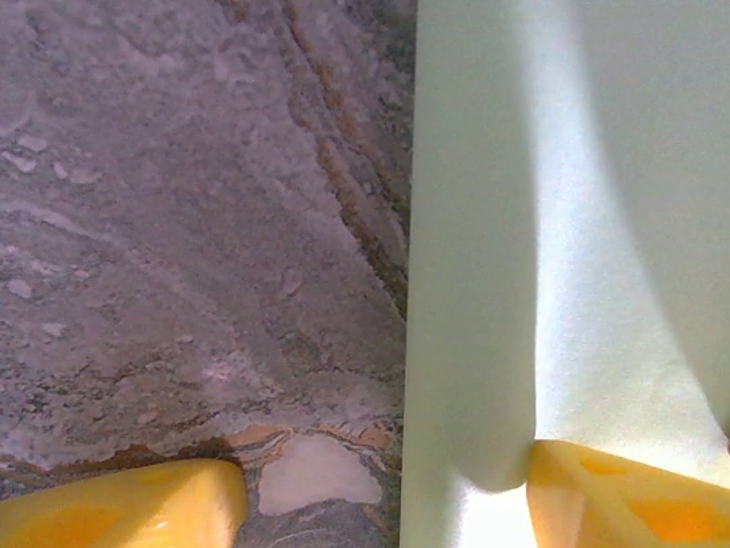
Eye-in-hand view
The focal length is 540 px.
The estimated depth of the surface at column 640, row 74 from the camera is 7.0 centimetres.
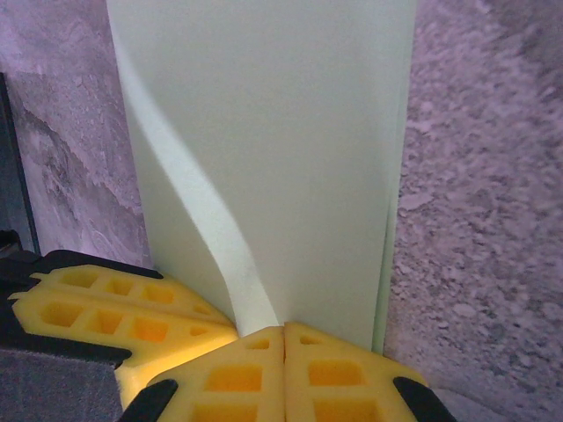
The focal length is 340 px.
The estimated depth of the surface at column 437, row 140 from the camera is 5.6 centimetres.
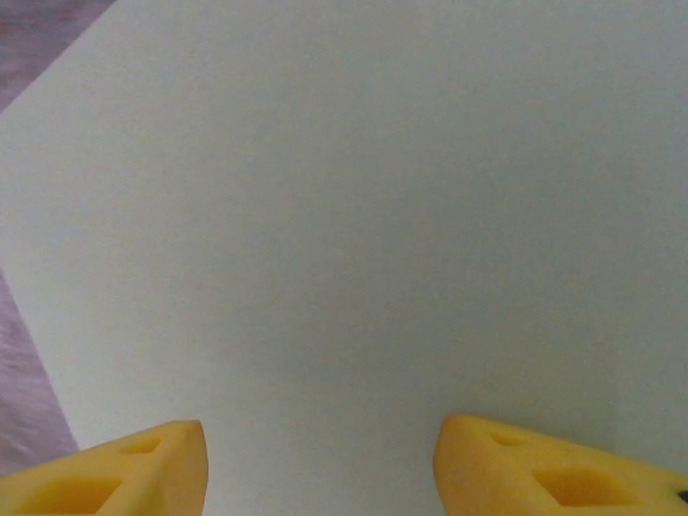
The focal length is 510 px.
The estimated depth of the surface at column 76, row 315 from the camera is 12.8 centimetres.
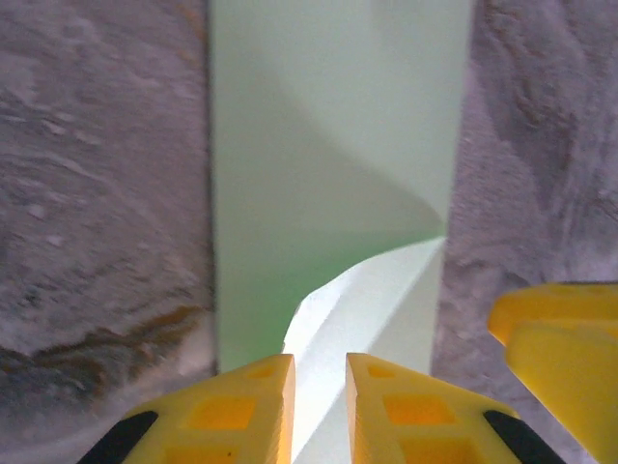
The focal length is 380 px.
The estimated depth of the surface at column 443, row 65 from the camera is 13.4 centimetres.
